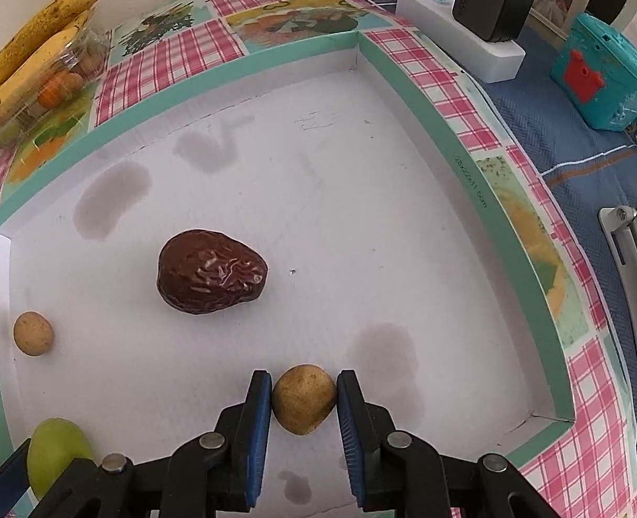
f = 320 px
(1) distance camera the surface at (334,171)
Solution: around 159 millimetres
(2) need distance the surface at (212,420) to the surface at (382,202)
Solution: around 128 millimetres
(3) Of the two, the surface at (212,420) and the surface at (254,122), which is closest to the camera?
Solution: the surface at (212,420)
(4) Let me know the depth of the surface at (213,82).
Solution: around 162 millimetres
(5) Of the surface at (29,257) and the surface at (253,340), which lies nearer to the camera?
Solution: the surface at (253,340)
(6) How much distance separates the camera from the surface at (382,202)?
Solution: around 153 millimetres
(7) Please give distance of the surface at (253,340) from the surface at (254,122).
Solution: around 122 millimetres
